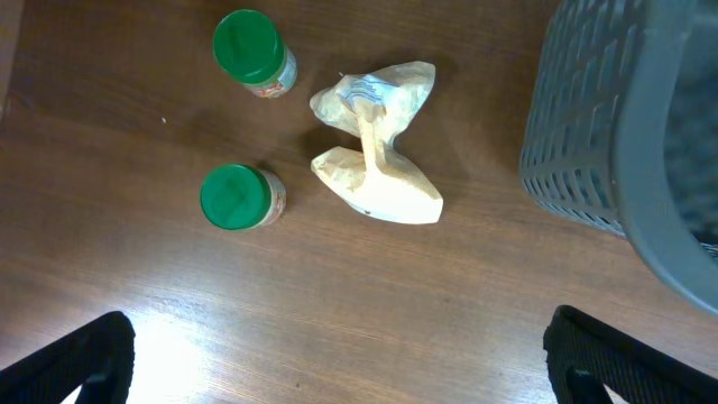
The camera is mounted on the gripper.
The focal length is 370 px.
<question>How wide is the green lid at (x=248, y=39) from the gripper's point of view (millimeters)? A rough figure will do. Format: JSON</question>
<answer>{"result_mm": 71}</answer>
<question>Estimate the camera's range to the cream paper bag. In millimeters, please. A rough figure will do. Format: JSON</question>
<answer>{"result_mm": 365}</answer>
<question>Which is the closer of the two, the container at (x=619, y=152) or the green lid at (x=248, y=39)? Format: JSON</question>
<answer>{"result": "container"}</answer>
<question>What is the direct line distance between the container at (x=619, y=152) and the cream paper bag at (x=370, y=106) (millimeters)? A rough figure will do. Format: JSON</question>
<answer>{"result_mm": 257}</answer>
